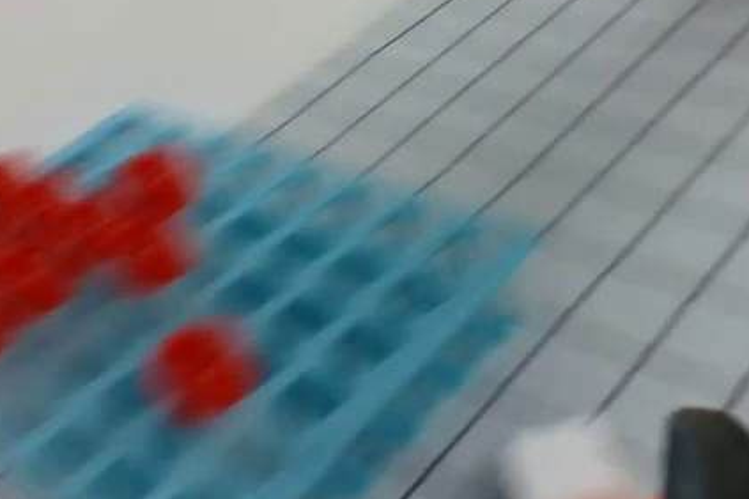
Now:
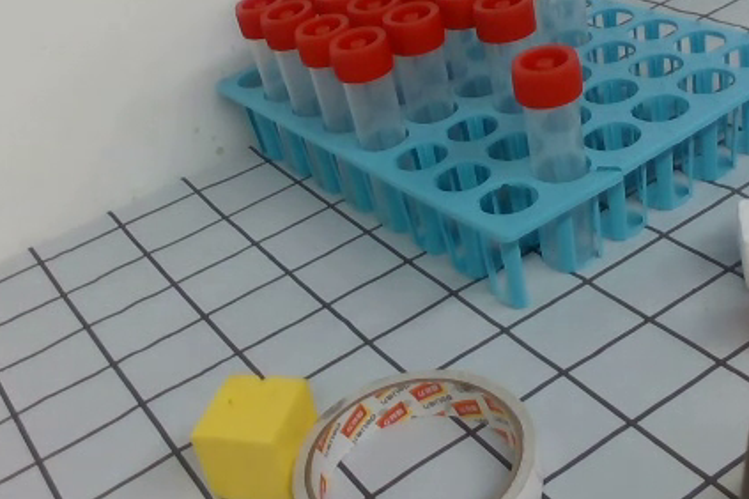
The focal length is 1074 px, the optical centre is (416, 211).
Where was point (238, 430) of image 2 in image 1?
out of view
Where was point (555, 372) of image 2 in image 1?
out of view
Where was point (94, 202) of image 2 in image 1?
out of view
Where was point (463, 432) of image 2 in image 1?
out of view
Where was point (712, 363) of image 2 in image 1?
out of view
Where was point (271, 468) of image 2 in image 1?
out of view
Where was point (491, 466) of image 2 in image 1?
out of view
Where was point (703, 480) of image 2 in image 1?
out of view
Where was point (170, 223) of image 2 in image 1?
out of view
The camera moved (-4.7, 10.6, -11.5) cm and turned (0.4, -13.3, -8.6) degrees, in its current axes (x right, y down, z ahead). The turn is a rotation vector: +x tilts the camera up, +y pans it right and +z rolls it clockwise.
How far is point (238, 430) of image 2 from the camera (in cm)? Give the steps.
In image 1: out of view, so can't triangulate
Depth ≈ 40.2 cm
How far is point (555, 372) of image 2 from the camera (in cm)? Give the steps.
In image 1: out of view, so can't triangulate
Depth ≈ 45.1 cm
